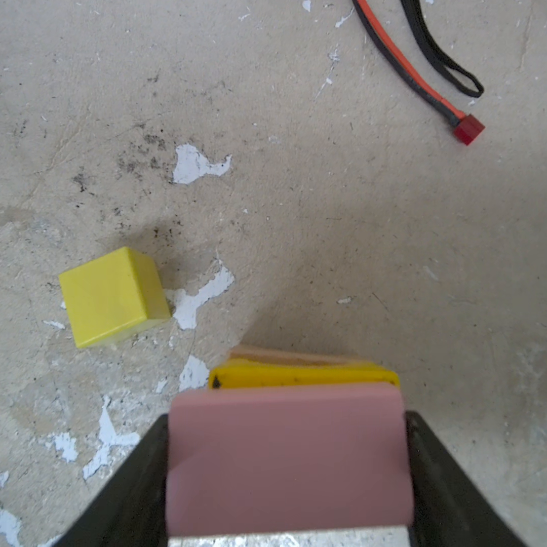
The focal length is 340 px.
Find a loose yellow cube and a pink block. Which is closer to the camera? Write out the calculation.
Loose yellow cube: pixel (111, 298), depth ≈ 13.8 cm
Pink block: pixel (288, 461), depth ≈ 8.4 cm
Depths: 8.4 < 13.8
Closer to the camera: pink block
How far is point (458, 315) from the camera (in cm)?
16.5
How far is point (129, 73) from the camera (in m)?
0.191
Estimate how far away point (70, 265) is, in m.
0.170
